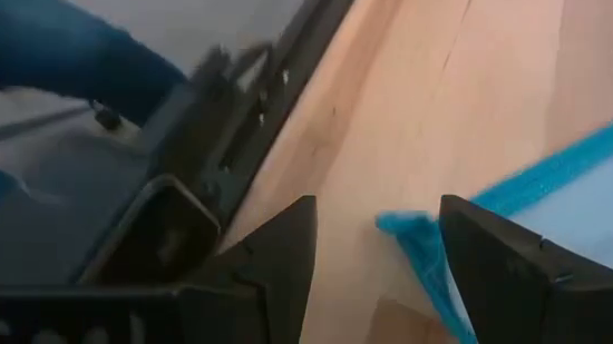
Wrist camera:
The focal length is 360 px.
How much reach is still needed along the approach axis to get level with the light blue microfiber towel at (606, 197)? about 2.6 centimeters
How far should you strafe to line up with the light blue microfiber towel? 8.9 centimeters to the right
